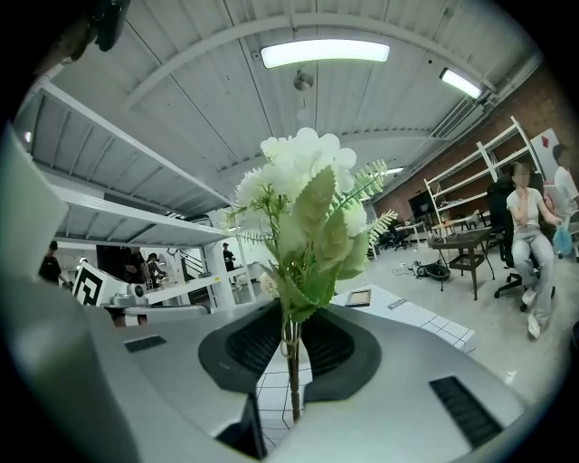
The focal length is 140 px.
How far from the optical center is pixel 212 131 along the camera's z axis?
1.523m

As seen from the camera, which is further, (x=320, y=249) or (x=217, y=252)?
(x=217, y=252)

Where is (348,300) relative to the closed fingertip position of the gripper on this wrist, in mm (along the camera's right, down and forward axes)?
(285, 281, 496)

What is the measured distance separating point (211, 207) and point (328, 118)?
2246mm

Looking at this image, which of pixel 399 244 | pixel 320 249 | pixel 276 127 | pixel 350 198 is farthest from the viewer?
pixel 399 244

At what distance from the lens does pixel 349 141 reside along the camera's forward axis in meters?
2.212

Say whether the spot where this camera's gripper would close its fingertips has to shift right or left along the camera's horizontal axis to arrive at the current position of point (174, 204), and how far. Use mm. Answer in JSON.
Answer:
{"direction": "left", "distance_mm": 1301}

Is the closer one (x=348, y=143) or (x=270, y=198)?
(x=270, y=198)

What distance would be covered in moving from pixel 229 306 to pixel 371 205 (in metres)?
5.242

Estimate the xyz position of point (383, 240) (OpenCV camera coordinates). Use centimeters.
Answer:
(363.4, 33.4, 486.8)

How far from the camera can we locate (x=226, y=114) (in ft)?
4.430

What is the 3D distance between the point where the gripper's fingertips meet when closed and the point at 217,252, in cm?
195.6

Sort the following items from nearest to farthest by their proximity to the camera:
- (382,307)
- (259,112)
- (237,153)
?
1. (382,307)
2. (259,112)
3. (237,153)

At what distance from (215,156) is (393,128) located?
3602 mm

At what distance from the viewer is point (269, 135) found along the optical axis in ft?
6.324

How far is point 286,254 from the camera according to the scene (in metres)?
0.087

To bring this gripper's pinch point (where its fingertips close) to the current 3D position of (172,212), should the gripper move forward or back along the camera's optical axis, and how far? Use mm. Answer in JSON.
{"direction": "forward", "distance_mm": 1189}

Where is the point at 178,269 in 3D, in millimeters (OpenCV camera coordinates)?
(-2989, 986, 2940)

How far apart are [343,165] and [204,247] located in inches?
80.57

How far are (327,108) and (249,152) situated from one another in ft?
4.854

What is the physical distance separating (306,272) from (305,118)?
204.5 cm

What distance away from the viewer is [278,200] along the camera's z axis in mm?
96

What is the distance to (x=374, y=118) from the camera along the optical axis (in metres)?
1.818

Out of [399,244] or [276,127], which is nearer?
[276,127]

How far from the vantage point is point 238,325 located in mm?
64

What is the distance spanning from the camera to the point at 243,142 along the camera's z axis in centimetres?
192.7

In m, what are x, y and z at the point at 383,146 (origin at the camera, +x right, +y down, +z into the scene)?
(2.113, -2.012, 2.514)
